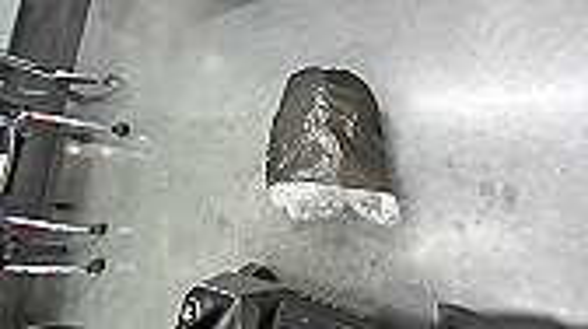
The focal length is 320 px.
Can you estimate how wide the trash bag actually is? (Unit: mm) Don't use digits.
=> Two hundred fifty-five millimetres.
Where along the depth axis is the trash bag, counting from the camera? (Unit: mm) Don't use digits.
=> Six hundred fifty-one millimetres.
